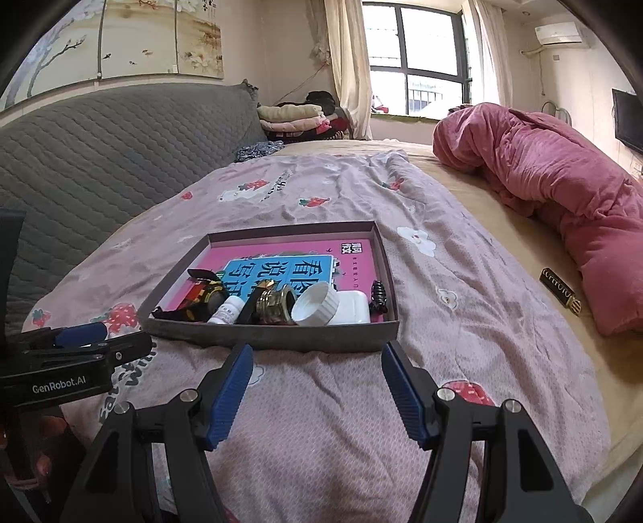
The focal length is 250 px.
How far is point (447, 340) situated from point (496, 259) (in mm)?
217

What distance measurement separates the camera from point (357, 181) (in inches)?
25.38

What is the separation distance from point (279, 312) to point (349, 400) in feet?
0.337

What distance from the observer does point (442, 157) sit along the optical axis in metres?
0.869

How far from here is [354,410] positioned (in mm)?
183

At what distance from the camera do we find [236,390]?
0.092 meters

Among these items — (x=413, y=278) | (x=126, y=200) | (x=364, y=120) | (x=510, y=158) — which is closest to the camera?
(x=413, y=278)

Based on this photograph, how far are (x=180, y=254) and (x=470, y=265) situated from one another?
0.489 metres

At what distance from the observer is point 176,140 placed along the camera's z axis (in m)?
0.834

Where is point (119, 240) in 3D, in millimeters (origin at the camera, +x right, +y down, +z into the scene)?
(-549, -113, 504)

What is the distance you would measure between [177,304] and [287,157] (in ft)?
2.919

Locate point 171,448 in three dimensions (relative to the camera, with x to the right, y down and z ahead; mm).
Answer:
(-42, 47, 48)

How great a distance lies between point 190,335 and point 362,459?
0.206 metres

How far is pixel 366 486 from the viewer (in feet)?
0.408

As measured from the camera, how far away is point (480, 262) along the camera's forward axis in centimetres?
30.1

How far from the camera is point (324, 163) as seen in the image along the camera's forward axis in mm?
817

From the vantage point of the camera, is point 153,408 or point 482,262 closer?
point 153,408

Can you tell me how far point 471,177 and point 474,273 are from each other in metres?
0.694

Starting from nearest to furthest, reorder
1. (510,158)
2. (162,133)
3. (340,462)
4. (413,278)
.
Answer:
(340,462) < (413,278) < (510,158) < (162,133)

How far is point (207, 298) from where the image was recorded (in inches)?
9.75

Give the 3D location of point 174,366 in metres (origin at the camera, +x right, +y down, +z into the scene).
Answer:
(-0.157, 0.092, 0.223)

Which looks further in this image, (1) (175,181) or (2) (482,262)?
(1) (175,181)

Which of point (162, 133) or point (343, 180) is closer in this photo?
point (343, 180)
